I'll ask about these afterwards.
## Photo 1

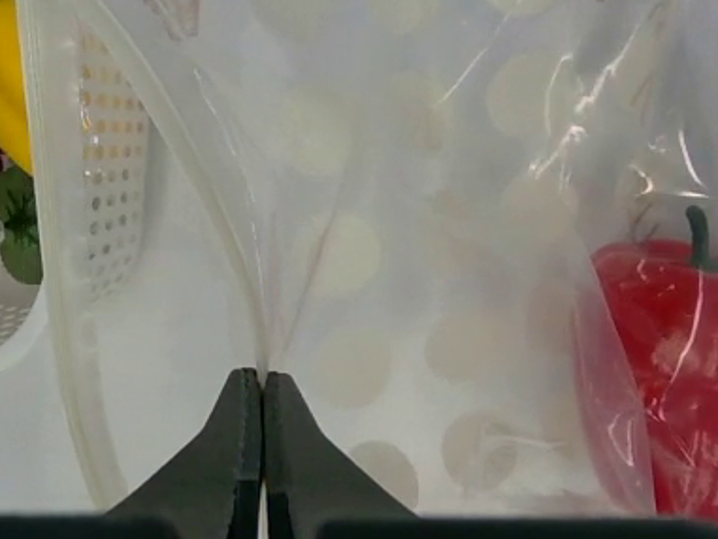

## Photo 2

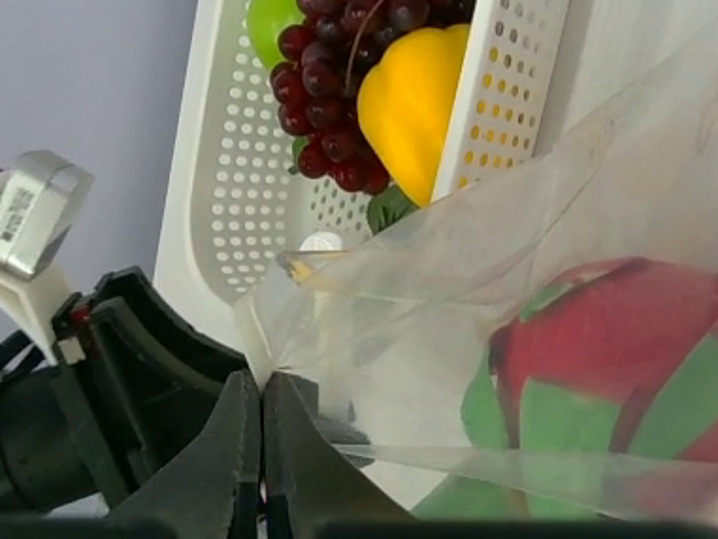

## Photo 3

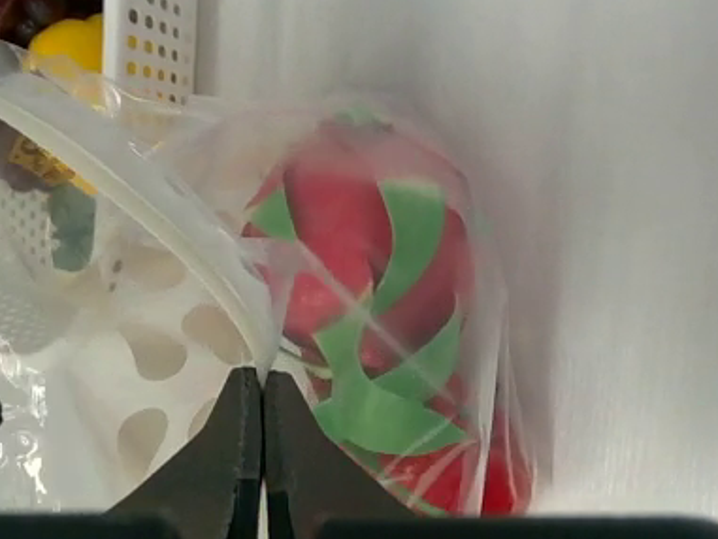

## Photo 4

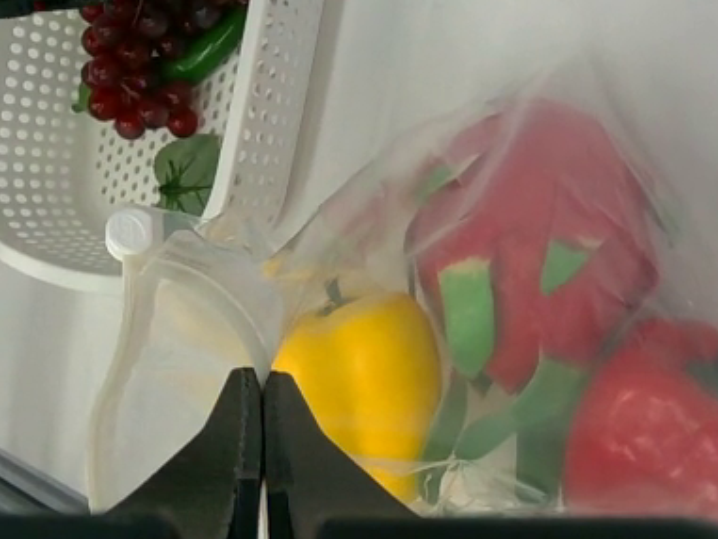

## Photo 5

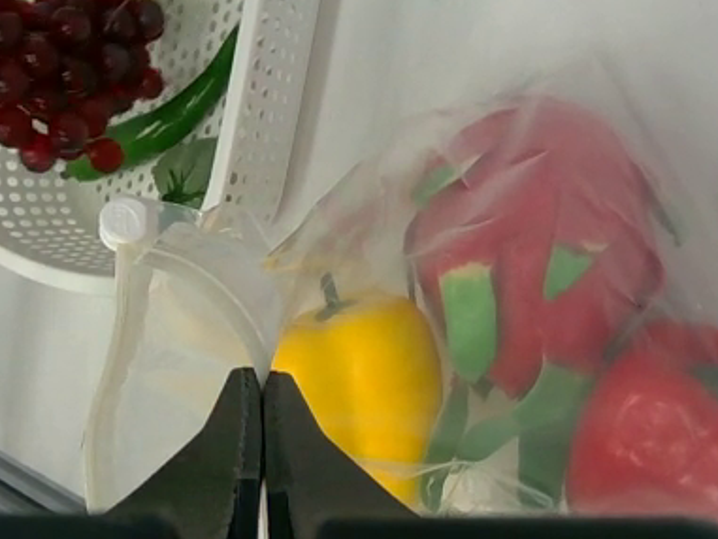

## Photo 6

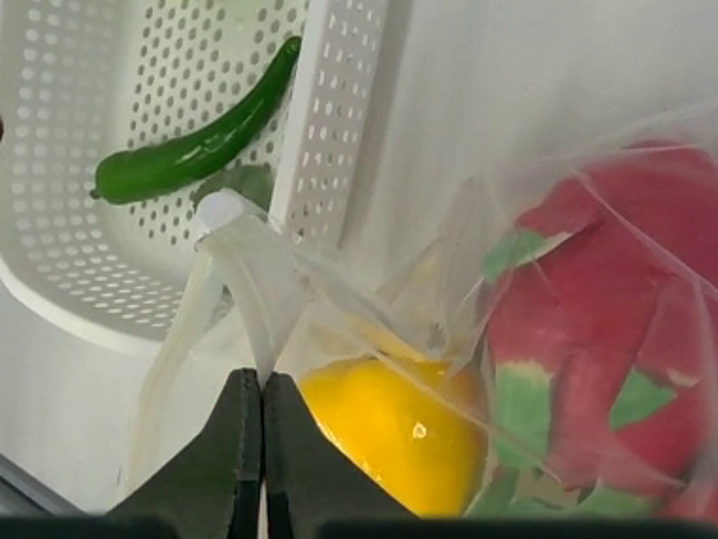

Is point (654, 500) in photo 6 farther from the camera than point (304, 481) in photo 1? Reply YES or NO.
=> YES.
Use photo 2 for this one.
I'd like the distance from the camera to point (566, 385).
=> About 287 millimetres.
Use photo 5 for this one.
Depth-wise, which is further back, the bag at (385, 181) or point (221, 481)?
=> The bag at (385, 181).
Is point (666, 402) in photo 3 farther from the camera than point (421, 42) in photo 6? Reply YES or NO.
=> NO.
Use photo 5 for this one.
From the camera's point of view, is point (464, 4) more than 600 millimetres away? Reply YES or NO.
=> NO.
